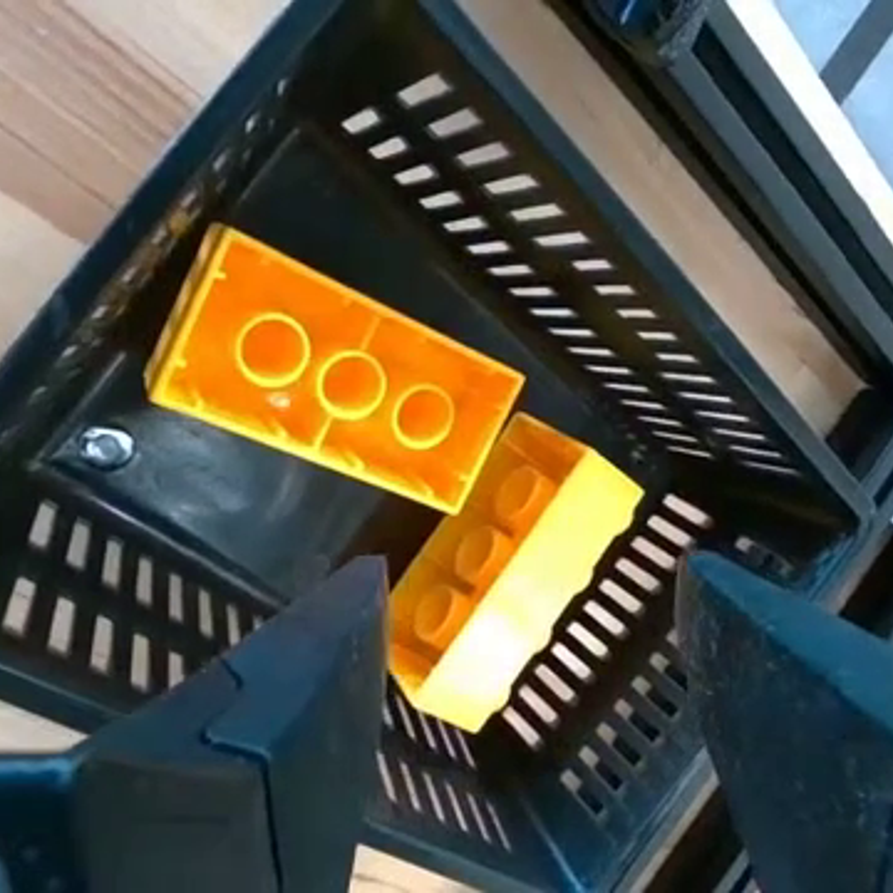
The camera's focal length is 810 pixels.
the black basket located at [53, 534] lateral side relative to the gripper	left
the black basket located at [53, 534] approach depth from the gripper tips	3.2 cm
